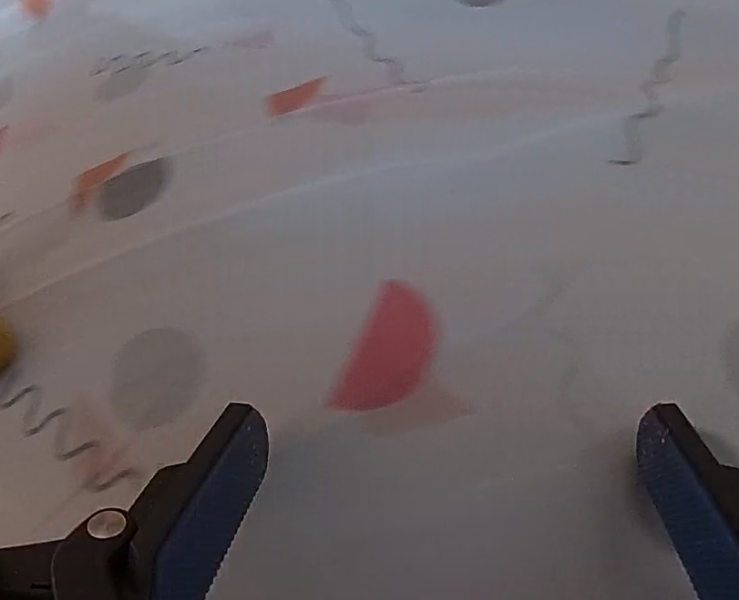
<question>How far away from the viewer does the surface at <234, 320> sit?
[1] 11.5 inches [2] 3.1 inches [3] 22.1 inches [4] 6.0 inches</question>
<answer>[4] 6.0 inches</answer>
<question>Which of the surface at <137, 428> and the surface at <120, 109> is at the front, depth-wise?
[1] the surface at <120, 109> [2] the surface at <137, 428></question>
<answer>[2] the surface at <137, 428></answer>
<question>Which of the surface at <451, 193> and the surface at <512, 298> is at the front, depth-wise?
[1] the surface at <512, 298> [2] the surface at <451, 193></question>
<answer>[1] the surface at <512, 298></answer>
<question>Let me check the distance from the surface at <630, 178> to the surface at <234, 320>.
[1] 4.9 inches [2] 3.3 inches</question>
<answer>[1] 4.9 inches</answer>
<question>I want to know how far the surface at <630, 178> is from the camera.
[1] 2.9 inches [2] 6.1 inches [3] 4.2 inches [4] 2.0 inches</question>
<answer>[2] 6.1 inches</answer>
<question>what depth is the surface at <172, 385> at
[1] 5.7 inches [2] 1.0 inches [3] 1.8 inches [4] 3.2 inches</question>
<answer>[1] 5.7 inches</answer>
